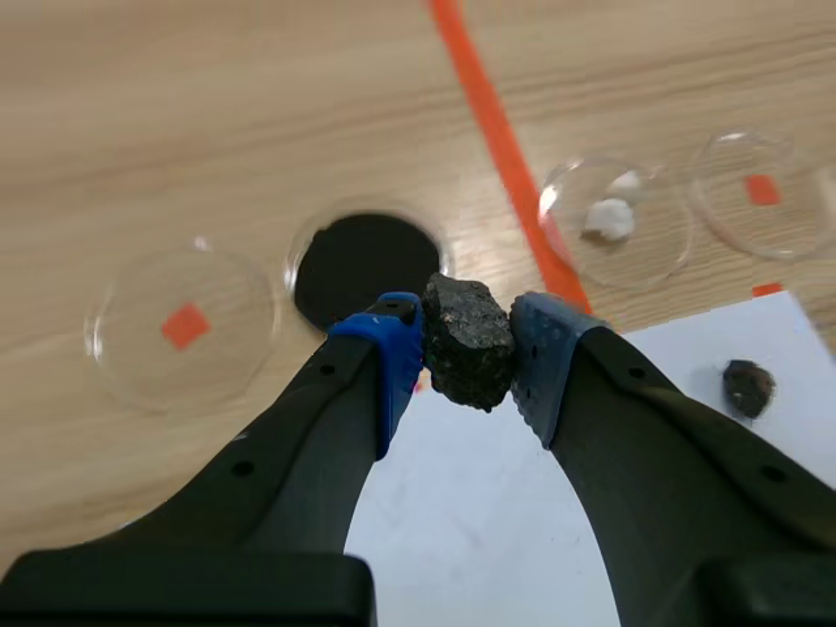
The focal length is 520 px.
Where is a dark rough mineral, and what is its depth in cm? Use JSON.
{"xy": [468, 340], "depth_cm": 14.1}
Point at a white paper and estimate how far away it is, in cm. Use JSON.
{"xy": [523, 521], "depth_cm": 23.4}
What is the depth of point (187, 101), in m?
0.32
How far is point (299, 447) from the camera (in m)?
0.08
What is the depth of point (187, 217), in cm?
28.7
